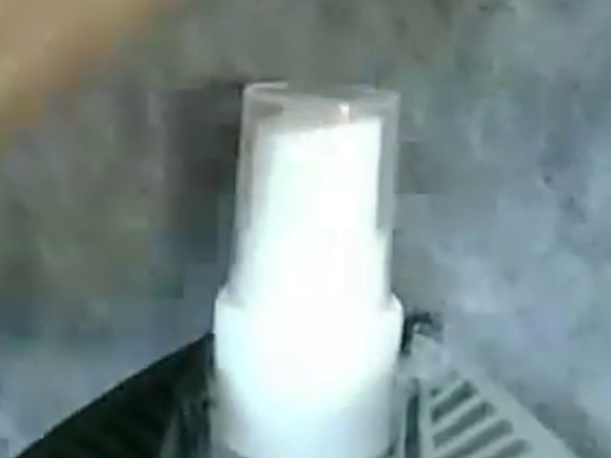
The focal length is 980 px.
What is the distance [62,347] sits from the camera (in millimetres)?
127

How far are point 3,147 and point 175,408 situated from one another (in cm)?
3.9

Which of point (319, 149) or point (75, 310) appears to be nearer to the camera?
point (319, 149)

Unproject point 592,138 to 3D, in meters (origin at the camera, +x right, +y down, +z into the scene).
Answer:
(0.033, -0.011, 0.117)

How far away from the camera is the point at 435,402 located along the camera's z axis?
112 mm

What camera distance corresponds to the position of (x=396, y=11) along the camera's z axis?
0.376 feet

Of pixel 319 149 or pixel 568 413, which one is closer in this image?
pixel 319 149

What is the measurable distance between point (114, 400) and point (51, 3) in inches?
1.88

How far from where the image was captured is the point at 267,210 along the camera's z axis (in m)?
0.107

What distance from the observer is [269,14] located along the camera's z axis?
116 millimetres

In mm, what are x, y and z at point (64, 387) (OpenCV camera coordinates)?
(-32, 21, 128)

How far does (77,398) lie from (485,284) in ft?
0.179

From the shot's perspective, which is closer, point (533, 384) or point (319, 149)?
point (319, 149)

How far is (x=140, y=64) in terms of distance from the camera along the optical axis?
0.387ft

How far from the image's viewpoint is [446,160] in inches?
4.66

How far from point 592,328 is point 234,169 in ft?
0.156

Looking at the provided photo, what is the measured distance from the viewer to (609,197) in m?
0.118

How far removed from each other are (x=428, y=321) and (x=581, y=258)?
2.0 centimetres

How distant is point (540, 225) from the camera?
0.392ft

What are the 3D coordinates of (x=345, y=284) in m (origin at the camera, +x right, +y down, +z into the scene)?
(0.004, 0.006, 0.109)
